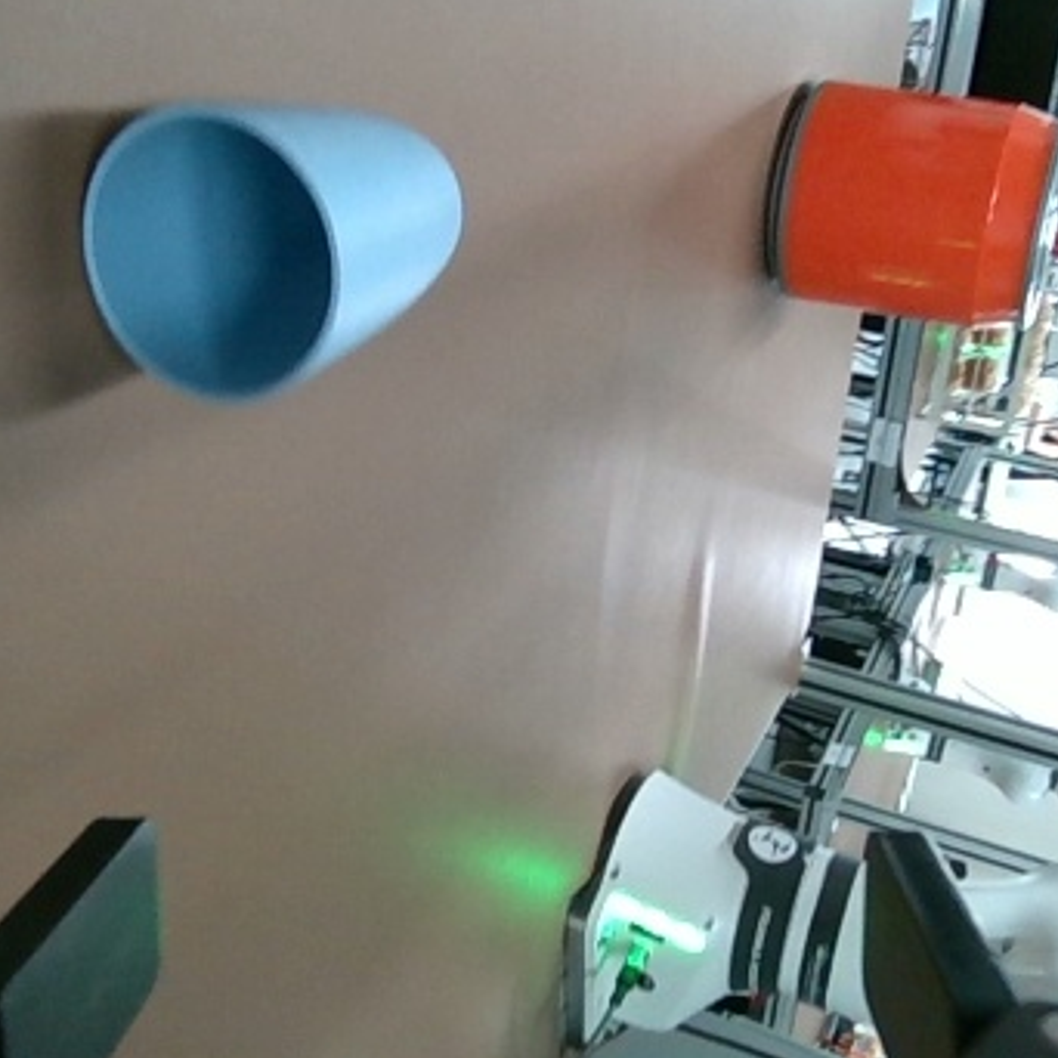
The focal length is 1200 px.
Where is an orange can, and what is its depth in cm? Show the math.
Position in the image: (904, 211)
Opposite edges: (773, 185), (1039, 220)
Size in the image = sqrt((1039 - 773)^2 + (220 - 185)^2) = 268 px
Actual size ≈ 19.9 cm
Distance = focal length * actual size / size in the image = 1200 * 19.9 / 268 = 89.1 cm
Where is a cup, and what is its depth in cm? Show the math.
Position in the image: (258, 236)
Opposite edges: (85, 250), (453, 250)
Size in the image = 453 - 85 = 368 px
Actual size ≈ 11.0 cm
Distance = focal length * actual size / size in the image = 1200 * 11.0 / 368 = 35.9 cm
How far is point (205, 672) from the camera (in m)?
0.41
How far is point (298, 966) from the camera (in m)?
0.52
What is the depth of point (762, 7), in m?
0.83
